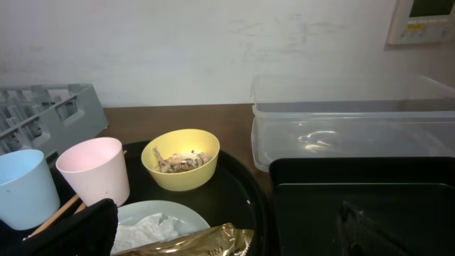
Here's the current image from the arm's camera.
Question: If the photo were mistakenly rotated 180 degrees and then flipped left-to-right, which side of centre would the light-blue cup be on, right or left?
Answer: left

Question: If someone blew on the light-blue cup from the side facing the middle of the photo, which way would it drift in the image, left or right?
Answer: left

